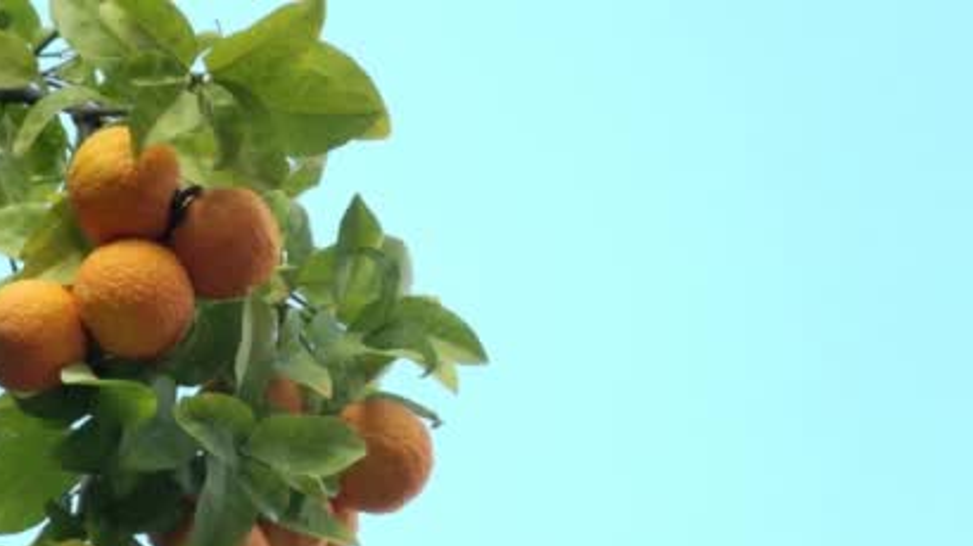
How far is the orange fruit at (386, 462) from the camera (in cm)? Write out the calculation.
Edges: (386, 397), (386, 513)
Real size ≈ 6.7 cm
Apparent size = 513 - 397 = 116 px
Focal length ≈ 6920 px
Distance from the camera = focal length × real size / apparent size = 6920 × 6.7 / 116 = 399.7 cm
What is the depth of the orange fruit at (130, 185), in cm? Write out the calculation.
Edges: (122, 124), (122, 240)
Real size ≈ 6.5 cm
Apparent size = 240 - 124 = 116 px
Distance from the camera = focal length × real size / apparent size = 6920 × 6.5 / 116 = 387.8 cm
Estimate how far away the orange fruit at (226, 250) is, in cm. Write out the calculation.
Edges: (168, 243), (282, 243)
Real size ≈ 6.5 cm
Apparent size = 282 - 168 = 114 px
Distance from the camera = focal length × real size / apparent size = 6920 × 6.5 / 114 = 394.6 cm
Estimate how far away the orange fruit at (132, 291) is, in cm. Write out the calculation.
Edges: (71, 294), (195, 295)
Real size ≈ 6.9 cm
Apparent size = √((195 - 71)² + (295 - 294)²) = 124 px
Distance from the camera = focal length × real size / apparent size = 6920 × 6.9 / 124 = 385.1 cm
